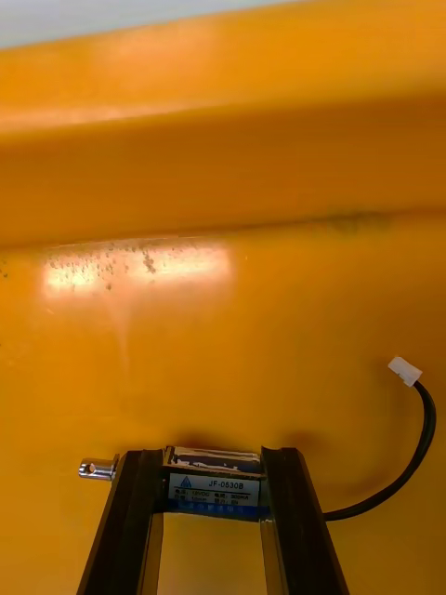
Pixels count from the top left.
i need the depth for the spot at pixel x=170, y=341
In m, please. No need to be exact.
About 0.12 m.
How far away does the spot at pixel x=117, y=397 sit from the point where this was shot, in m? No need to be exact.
About 0.12 m.
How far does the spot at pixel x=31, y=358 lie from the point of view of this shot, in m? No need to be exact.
About 0.13 m.
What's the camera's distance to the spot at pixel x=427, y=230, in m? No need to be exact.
About 0.11 m.
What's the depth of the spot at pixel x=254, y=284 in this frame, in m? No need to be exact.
About 0.12 m.
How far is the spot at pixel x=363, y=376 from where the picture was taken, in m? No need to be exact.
About 0.11 m.
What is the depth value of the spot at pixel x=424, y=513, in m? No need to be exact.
About 0.11 m.
